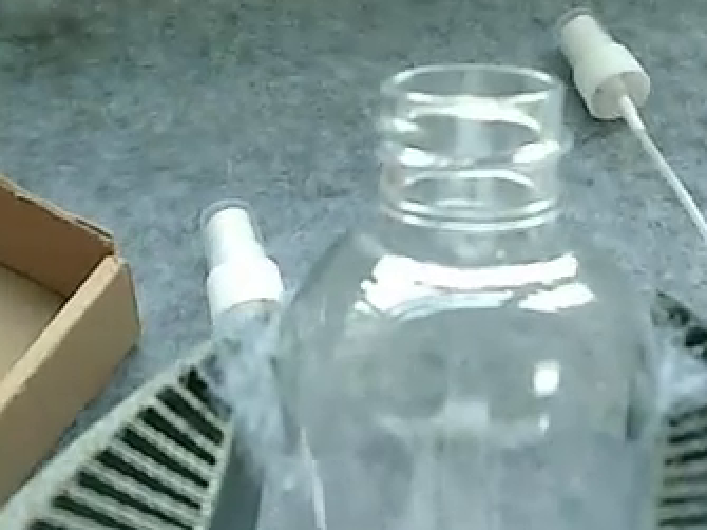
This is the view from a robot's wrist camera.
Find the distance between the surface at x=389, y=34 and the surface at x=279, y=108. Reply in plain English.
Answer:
Roughly 5.7 cm in a straight line.
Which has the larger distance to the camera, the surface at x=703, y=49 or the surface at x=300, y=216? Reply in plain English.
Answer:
The surface at x=703, y=49 is farther.
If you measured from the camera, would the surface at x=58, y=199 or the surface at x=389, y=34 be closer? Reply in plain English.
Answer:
the surface at x=58, y=199
